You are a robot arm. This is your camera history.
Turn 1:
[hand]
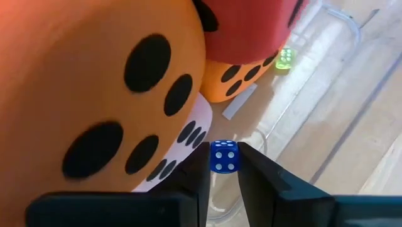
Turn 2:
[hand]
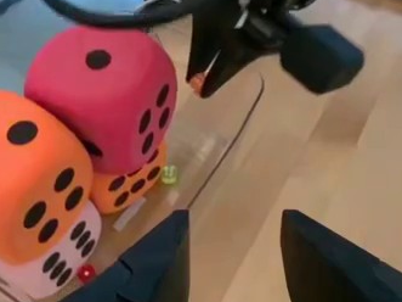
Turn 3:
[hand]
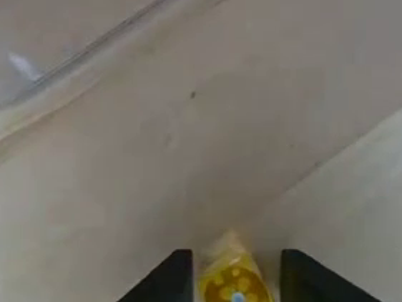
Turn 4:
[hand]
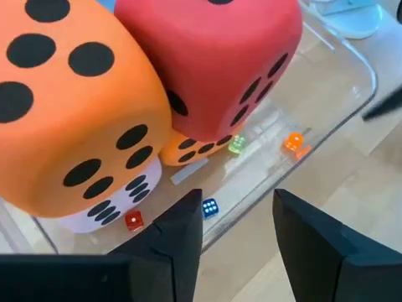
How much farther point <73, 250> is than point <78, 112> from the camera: 5.2 inches.
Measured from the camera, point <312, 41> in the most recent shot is 14.3 inches away.
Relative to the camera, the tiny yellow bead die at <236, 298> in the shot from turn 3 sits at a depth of 3.9 inches.
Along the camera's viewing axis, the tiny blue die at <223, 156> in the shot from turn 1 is 3.9 inches out.
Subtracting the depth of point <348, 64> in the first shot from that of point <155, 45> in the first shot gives -4.6 inches.
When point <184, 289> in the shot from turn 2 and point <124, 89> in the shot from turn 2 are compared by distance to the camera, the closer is point <184, 289> in the shot from turn 2.
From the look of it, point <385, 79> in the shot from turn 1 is 6.7 inches from the camera.
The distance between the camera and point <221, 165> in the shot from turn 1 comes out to 3.9 inches.
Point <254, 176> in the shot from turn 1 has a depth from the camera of 3.0 inches.
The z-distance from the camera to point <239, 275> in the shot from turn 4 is 9.3 inches.
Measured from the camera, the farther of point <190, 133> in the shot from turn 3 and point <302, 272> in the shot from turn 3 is point <190, 133> in the shot from turn 3.
